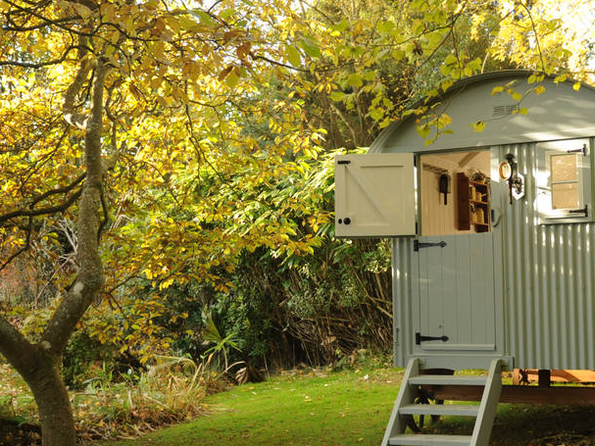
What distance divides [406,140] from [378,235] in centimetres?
98

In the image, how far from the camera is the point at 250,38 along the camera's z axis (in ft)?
16.1

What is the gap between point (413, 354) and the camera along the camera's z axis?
7574mm

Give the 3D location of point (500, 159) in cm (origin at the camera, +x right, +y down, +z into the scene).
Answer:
(188, -59, 731)

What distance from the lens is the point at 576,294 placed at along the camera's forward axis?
6877mm

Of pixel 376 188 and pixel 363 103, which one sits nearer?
pixel 376 188

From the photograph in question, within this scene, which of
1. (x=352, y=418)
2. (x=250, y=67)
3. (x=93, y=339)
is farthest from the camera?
(x=93, y=339)

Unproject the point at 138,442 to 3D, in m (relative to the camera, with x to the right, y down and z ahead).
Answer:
(-1.77, 2.46, 9.04)

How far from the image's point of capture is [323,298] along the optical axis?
13.9m

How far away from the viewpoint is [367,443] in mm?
7972

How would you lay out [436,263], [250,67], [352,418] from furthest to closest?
[352,418]
[436,263]
[250,67]

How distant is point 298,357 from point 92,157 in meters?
9.16

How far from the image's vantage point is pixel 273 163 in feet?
26.6

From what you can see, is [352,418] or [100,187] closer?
[100,187]

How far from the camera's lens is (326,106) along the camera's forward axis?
53.5 feet

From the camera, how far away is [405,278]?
25.2 ft

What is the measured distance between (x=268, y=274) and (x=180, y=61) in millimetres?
9702

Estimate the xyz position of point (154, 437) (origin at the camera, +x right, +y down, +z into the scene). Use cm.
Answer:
(-163, 246, 926)

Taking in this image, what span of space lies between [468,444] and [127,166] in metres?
4.36

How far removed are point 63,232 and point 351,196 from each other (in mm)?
8215

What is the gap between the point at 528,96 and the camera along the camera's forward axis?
721cm

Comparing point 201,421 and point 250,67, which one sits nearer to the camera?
point 250,67

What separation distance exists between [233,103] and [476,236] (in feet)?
8.33
